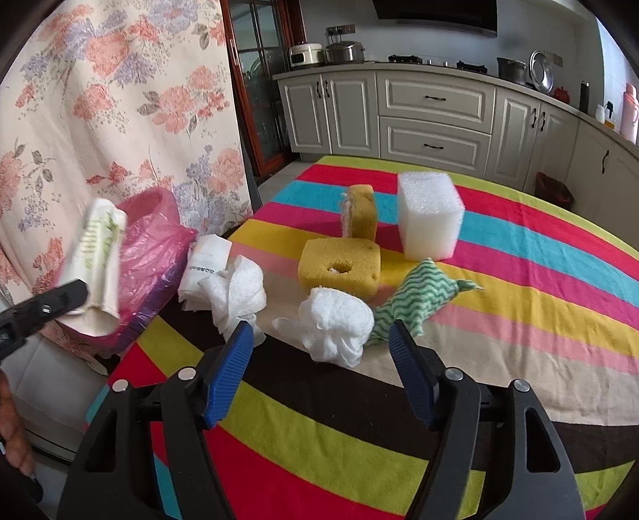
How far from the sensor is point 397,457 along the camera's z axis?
11.7 cm

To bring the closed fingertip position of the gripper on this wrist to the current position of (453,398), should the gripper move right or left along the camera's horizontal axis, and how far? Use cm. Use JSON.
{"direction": "right", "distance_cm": 4.2}

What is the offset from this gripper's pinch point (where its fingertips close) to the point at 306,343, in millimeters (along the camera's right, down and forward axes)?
(-10, 15, 24)

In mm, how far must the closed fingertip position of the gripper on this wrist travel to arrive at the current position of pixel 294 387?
68

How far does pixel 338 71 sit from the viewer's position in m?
1.26

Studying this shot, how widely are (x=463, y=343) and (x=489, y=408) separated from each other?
120 mm

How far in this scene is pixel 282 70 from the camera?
5.547 ft

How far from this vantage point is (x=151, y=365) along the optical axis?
187mm

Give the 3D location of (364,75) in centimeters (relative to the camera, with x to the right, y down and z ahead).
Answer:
(27.5, -119.9, 120.8)

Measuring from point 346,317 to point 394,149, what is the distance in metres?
1.66

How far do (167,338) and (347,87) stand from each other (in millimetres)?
1706

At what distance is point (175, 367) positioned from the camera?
0.605ft

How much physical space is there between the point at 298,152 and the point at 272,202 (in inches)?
69.86

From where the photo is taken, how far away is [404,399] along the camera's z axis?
0.477ft

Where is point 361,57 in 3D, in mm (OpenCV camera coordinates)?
(314, -1583, 1375)

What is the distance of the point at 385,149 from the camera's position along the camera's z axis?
154.1cm

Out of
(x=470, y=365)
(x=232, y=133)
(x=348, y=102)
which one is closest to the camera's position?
(x=470, y=365)

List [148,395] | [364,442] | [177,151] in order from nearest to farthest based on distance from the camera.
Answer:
[148,395] < [364,442] < [177,151]

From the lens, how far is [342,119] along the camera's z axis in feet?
4.99

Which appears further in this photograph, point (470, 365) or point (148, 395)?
point (470, 365)

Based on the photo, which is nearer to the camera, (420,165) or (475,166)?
(475,166)

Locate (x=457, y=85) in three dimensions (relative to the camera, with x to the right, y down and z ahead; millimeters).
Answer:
(794, -1034, 973)

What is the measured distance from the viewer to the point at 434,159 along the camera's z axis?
1.40 meters

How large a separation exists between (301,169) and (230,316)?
6.238ft

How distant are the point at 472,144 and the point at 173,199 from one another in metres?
1.60

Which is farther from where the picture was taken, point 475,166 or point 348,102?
point 348,102

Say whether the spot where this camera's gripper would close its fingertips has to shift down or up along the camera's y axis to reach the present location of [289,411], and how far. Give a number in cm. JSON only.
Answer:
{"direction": "down", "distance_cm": 6.8}
